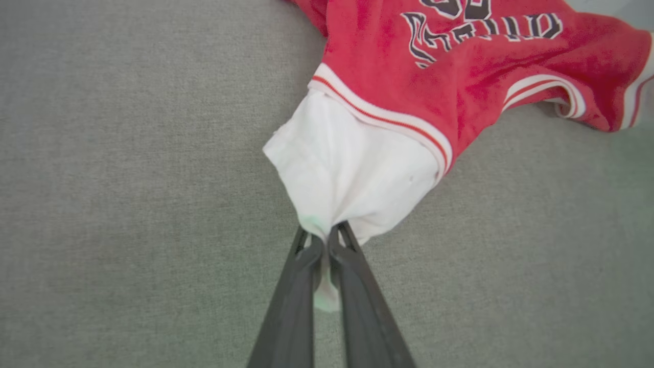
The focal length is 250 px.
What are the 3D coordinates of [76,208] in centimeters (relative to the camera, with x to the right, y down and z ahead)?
(-16.9, 2.1, 16.6)

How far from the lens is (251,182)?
185 millimetres

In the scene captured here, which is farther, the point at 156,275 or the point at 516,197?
the point at 516,197

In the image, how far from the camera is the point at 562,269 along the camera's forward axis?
0.653ft

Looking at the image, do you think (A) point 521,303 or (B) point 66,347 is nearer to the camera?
(B) point 66,347

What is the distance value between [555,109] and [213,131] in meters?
0.338

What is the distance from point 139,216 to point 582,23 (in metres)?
0.406

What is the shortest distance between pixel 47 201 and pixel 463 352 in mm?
305

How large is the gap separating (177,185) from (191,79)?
0.094 metres

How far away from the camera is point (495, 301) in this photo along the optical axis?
0.182 meters

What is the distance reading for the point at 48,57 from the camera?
20.4cm

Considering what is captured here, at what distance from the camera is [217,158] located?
0.188 meters

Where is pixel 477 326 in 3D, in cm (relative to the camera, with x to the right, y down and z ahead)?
(10.8, 10.6, 17.5)

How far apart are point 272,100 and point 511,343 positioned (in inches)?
10.25

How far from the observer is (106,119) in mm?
189

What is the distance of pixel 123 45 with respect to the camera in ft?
0.705

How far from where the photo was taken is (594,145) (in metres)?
0.250

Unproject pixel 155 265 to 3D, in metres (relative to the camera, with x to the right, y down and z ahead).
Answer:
(-0.109, 0.057, 0.160)

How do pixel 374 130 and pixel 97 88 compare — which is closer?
pixel 374 130

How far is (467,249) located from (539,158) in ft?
0.406

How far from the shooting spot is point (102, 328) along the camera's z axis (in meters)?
0.146
